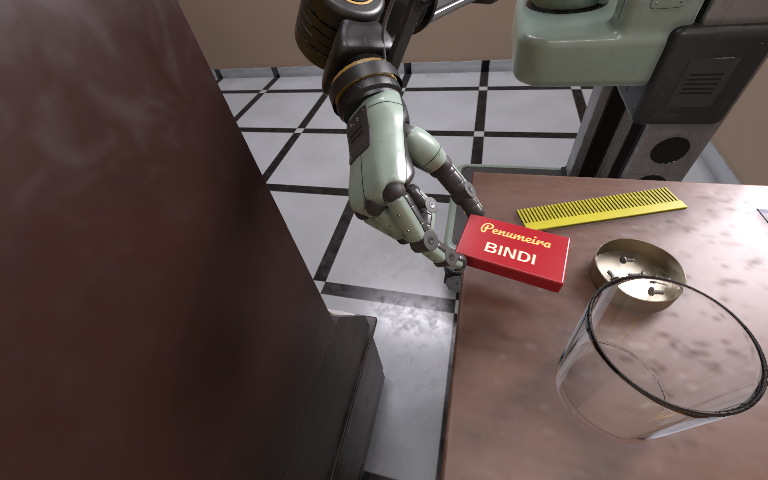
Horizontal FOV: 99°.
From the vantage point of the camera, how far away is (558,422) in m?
0.237

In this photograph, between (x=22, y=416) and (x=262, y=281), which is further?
(x=262, y=281)

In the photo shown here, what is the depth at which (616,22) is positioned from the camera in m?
0.582

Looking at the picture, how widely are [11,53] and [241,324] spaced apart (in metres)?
0.253

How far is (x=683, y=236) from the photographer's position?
0.329 m

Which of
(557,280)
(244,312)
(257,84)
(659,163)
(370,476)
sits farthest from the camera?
(257,84)

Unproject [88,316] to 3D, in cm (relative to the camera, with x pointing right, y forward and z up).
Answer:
(-17.6, 19.7, -4.6)

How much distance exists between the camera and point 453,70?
99.39 inches

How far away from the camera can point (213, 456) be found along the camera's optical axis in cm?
31.5

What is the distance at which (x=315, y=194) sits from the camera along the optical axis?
1.752 metres

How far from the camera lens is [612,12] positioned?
64.4cm

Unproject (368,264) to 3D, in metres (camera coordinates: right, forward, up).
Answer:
(-0.066, 1.397, -0.104)

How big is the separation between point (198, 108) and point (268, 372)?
295mm

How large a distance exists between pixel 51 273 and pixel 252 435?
28.6 cm

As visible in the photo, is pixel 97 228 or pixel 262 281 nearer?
pixel 97 228

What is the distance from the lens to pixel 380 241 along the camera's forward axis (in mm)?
1475

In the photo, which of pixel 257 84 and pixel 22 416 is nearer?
pixel 22 416

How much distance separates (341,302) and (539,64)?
992 mm

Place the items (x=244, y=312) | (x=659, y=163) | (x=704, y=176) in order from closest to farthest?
(x=244, y=312)
(x=659, y=163)
(x=704, y=176)

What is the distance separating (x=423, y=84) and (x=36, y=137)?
2.597 meters

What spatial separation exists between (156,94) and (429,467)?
1.030 meters

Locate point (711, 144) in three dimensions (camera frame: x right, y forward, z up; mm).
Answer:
(1512, 1523, 441)

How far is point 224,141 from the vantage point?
29.0cm
